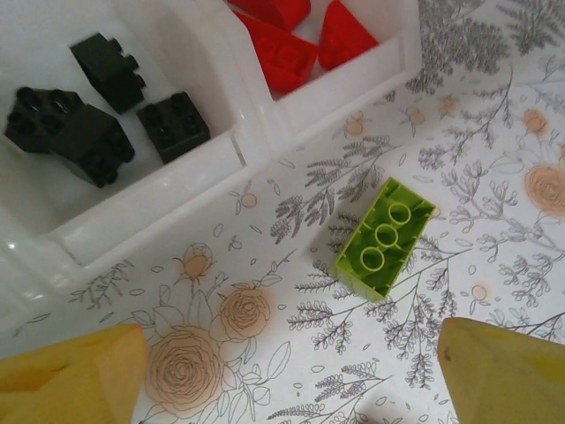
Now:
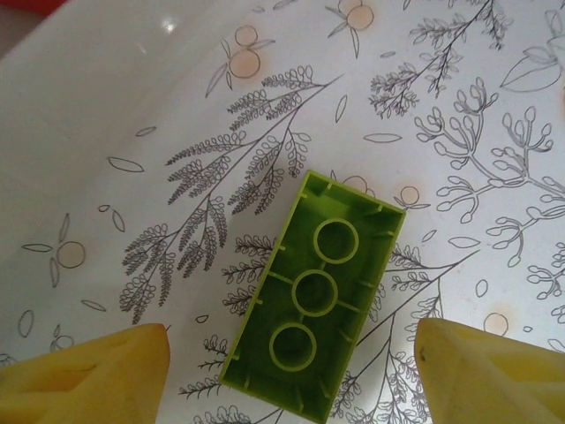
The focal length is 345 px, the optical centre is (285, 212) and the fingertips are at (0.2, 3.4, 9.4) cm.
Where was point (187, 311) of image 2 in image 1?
[306, 243]
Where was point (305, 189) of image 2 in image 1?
[388, 185]
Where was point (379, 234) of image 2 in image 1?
[419, 218]
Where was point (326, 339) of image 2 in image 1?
[388, 261]
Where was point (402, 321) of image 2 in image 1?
[424, 277]
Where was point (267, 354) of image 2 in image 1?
[359, 259]
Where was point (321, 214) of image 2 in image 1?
[393, 200]
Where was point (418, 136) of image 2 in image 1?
[442, 182]
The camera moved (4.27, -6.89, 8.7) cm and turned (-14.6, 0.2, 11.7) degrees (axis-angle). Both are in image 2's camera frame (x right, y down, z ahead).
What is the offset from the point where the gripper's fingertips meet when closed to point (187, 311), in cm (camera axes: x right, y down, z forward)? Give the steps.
Same point in image 1: (306, 243)
Lens distortion: small
Corrected for the turn = (306, 243) rotated by (14.6, -0.2, -11.7) degrees = (302, 150)
Parallax in y = 150 - 311 = -161 px
Pixels from centre = 150 - 212 = -62 px
Depth = (focal length * move down - pixels from centre * move ahead) / parallax = (345 * (-6.89) - (-62) * 8.7) / (-161) = (-2377.05 - (-539.4)) / (-161) = -1837.65 / (-161) = 11.4 cm
Right of the camera = (x - centre x) * depth / focal length = (187 - 285) * 11.4 / 345 = -3.2 cm
Down from the camera = (y - centre y) * depth / focal length = (311 - 212) * 11.4 / 345 = 3.3 cm
From the fingertips = (right, down, depth) - fingertips = (-3.2, 3.3, 11.4) - (0.2, 3.4, 9.4) = (-3.4, -0.1, 2.0) cm
Between the fingers? no
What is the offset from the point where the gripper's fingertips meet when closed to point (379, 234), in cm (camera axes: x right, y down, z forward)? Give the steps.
Same point in image 1: (419, 218)
Lens distortion: small
Corrected for the turn = (419, 218) rotated by (14.6, -0.2, -11.7) degrees = (412, 100)
Parallax in y = 100 - 234 = -134 px
Pixels from centre = 100 - 212 = -112 px
Depth = (focal length * move down - pixels from centre * move ahead) / parallax = (345 * (-6.89) - (-112) * 8.7) / (-134) = (-2377.05 - (-974.4)) / (-134) = -1402.65 / (-134) = 10.5 cm
Right of the camera = (x - centre x) * depth / focal length = (379 - 285) * 10.5 / 345 = 2.9 cm
Down from the camera = (y - centre y) * depth / focal length = (234 - 212) * 10.5 / 345 = 0.7 cm
From the fingertips = (right, down, depth) - fingertips = (2.9, 0.7, 10.5) - (0.2, 3.4, 9.4) = (2.7, -2.7, 1.1) cm
Between the fingers? no
